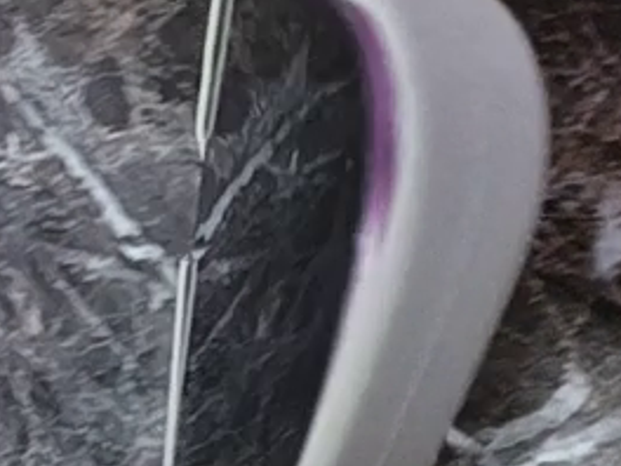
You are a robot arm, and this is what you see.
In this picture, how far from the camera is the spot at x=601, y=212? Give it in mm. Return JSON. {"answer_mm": 123}
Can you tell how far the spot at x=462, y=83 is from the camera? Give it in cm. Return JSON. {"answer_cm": 5.6}
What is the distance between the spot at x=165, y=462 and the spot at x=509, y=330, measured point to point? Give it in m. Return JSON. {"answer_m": 0.094}
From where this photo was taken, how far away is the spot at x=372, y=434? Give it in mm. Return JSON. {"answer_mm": 63}
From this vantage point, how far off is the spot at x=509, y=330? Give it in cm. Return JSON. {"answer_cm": 13.5}
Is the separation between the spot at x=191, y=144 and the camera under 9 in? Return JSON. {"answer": true}
